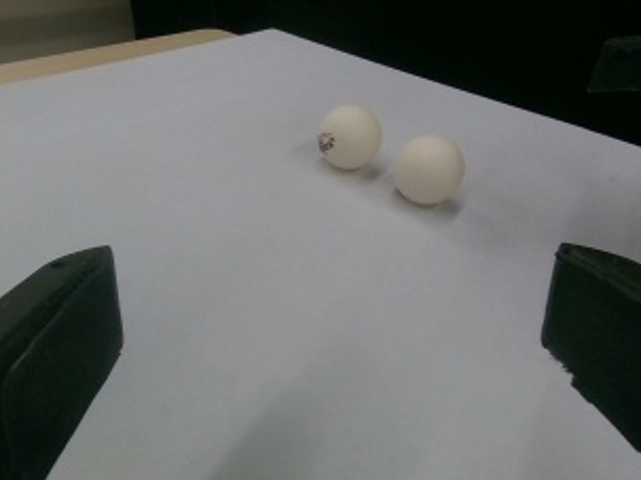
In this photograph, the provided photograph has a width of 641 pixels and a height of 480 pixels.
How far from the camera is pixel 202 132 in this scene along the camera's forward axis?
12.22 inches

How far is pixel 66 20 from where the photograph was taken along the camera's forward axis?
53.47 inches

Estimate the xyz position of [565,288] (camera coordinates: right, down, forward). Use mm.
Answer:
(42, 8, 83)

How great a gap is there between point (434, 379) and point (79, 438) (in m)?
0.127

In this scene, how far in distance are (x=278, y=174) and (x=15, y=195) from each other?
14.5cm

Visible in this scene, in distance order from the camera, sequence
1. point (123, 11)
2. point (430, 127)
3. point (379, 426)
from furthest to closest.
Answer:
point (123, 11) > point (430, 127) > point (379, 426)

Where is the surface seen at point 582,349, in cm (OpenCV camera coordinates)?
(4.3, 1.8, 8.0)

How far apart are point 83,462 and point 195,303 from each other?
0.238 ft

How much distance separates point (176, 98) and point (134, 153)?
0.091 meters

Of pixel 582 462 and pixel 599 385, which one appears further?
pixel 582 462

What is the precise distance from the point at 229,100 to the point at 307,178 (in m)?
0.123

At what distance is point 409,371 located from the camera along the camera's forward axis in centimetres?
18.2

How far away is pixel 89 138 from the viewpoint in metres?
0.282

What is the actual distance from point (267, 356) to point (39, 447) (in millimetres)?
119

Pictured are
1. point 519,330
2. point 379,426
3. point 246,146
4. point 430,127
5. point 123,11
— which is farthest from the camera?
point 123,11

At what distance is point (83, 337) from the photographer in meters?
0.071

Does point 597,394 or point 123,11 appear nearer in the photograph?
point 597,394

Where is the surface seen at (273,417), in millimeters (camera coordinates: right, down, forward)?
(-16, 61, 157)

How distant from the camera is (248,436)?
15.1 cm

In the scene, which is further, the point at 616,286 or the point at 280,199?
the point at 280,199

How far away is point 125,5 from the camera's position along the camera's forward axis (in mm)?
1496

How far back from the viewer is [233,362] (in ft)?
0.563

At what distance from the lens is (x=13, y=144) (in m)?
0.262
